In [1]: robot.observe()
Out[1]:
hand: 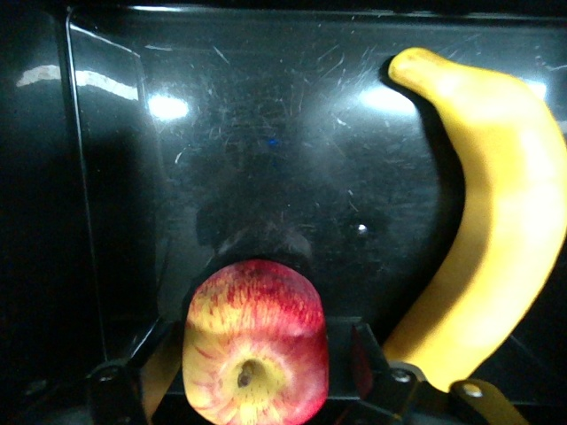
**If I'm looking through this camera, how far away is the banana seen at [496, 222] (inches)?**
5.9

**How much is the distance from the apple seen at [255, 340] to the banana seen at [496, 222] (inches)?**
4.5

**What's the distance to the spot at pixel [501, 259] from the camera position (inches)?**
5.9

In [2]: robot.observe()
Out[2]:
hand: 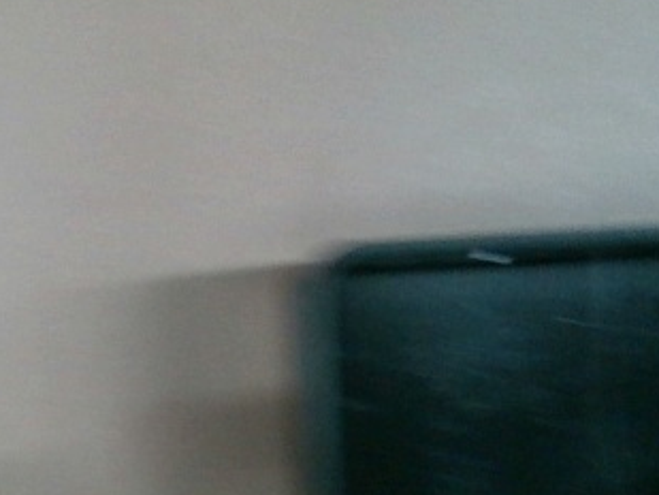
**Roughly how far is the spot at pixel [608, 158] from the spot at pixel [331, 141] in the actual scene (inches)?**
4.3

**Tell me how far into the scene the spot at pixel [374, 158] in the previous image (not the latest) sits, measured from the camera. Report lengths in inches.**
6.9

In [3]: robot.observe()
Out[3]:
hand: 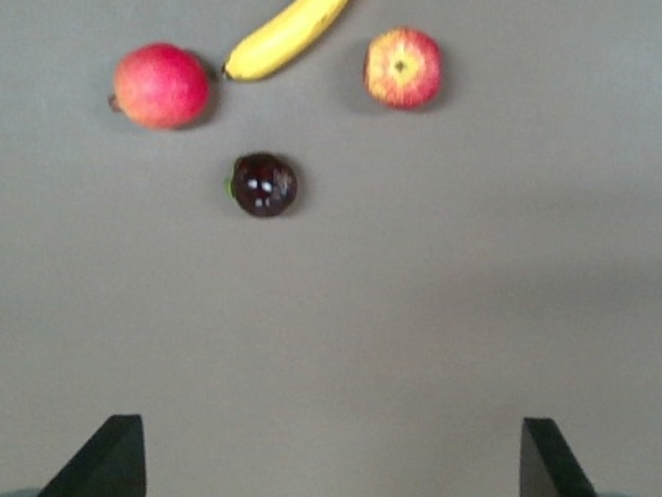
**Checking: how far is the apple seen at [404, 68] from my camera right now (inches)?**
20.8

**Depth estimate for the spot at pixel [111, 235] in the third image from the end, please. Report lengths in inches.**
7.3

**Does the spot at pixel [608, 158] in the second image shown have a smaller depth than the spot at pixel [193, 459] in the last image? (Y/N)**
Y

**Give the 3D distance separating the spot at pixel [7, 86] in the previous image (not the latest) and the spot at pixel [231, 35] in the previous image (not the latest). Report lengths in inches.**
3.4

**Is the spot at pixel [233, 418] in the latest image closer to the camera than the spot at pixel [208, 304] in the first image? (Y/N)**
N

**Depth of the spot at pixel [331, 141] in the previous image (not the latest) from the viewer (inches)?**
12.6

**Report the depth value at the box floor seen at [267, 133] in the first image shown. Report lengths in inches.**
6.8

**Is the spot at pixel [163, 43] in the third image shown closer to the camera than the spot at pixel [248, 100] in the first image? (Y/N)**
N

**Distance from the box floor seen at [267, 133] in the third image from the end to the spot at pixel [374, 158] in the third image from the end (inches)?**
2.2

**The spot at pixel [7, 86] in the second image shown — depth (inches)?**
11.7

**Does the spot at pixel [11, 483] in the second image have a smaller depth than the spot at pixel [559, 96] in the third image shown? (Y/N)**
Y

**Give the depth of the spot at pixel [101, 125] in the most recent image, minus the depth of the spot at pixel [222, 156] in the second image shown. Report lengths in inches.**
12.1

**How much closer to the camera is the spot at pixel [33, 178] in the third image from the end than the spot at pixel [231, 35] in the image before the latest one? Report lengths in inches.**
6.5

